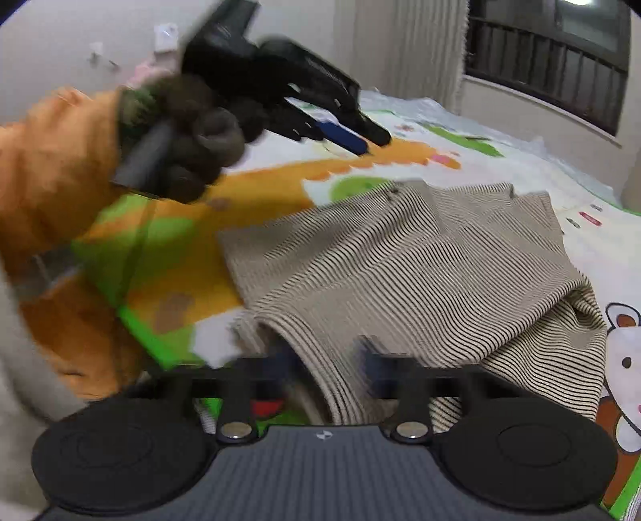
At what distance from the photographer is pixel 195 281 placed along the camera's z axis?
0.770 feet

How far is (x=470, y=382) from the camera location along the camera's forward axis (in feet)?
0.236

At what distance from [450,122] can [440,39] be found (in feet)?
4.825

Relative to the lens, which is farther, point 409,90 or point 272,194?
point 409,90

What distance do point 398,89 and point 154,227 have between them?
249.8 centimetres

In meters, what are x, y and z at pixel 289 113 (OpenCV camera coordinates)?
(-0.034, -0.149, 0.249)

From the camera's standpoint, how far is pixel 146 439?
0.046 metres

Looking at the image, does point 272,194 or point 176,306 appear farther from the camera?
point 272,194

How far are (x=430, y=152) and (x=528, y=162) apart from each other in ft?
1.163

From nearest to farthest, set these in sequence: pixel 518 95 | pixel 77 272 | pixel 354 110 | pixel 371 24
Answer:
pixel 354 110 < pixel 77 272 < pixel 518 95 < pixel 371 24

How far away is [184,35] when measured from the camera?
1.098 m

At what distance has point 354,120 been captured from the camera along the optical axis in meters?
0.220

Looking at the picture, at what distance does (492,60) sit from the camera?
5.245 ft

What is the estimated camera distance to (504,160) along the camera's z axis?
60.4 cm

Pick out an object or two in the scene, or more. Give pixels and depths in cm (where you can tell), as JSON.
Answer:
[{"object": "cartoon play mat", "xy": [280, 176], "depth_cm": 40.7}, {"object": "orange sleeve", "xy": [52, 168]}]

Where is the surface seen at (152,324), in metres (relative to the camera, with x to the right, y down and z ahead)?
(-0.133, 0.039, 0.200)

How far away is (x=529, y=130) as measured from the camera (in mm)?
1581

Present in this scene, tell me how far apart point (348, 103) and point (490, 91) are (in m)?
2.252
